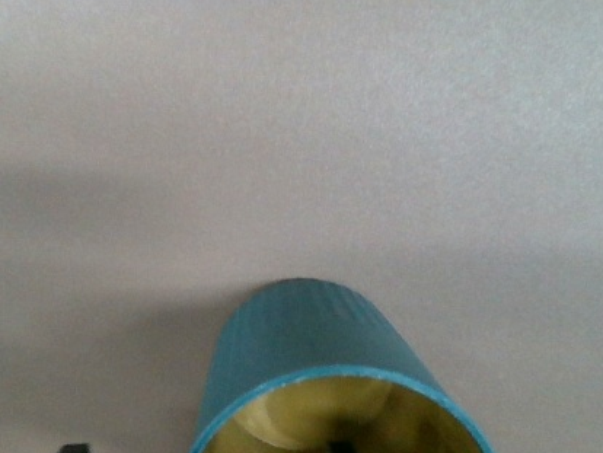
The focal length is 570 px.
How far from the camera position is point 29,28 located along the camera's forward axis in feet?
0.629

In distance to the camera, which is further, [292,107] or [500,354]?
[500,354]

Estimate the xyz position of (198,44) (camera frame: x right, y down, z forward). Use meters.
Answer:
(-0.036, -0.064, 0.198)

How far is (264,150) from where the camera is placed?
206 mm

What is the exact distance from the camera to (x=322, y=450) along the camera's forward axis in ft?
0.716

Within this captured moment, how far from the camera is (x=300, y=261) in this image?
21.4 centimetres

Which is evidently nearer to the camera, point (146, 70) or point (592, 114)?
point (146, 70)

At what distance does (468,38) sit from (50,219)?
0.540ft

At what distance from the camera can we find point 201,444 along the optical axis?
0.426ft

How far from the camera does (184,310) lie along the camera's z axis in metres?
0.212

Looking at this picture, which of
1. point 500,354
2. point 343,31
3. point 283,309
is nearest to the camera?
point 283,309

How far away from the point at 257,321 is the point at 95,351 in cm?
7.5

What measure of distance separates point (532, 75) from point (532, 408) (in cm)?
13.1

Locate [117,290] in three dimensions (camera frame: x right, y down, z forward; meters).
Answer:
(-0.070, 0.024, 0.209)

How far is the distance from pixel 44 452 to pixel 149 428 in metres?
0.045

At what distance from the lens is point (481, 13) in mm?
208

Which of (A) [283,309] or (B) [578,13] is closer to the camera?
(A) [283,309]

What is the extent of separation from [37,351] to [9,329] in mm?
14

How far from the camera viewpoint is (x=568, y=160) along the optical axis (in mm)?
220

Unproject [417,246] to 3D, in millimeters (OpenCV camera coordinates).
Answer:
(43, 8, 219)

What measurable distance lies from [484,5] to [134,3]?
12.2 cm

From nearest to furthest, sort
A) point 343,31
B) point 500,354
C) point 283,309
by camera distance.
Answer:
point 283,309, point 343,31, point 500,354

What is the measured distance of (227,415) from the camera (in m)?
0.131
